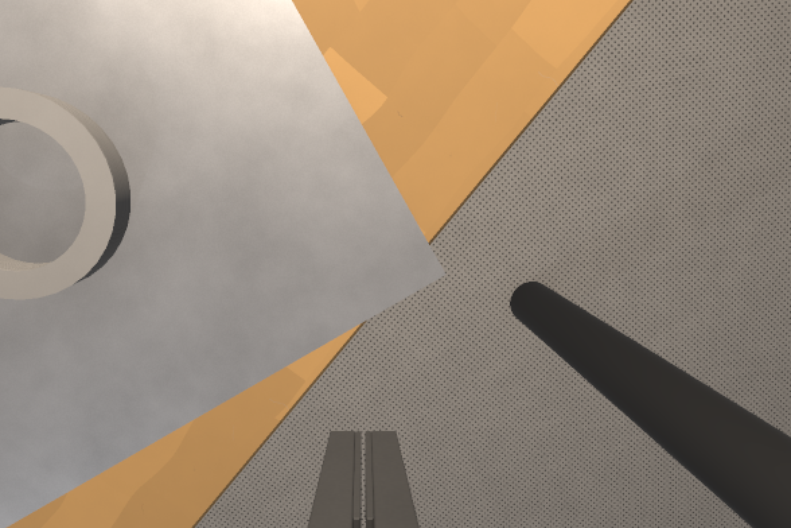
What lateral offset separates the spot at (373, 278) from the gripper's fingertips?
right: 0.6 cm
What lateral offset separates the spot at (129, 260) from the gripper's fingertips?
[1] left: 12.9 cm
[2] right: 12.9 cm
[1] left: 12.9 cm
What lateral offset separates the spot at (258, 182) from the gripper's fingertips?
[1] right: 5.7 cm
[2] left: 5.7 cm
[2] left: 5.7 cm
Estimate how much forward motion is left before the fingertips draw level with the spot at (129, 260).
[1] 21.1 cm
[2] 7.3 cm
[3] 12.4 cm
[1] 21.1 cm
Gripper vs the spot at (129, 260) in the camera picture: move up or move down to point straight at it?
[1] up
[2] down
[1] up
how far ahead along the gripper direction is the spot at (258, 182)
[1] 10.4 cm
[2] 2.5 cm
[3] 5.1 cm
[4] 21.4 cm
[4] 21.4 cm
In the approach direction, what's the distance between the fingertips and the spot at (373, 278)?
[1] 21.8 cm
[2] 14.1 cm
[1] 21.8 cm
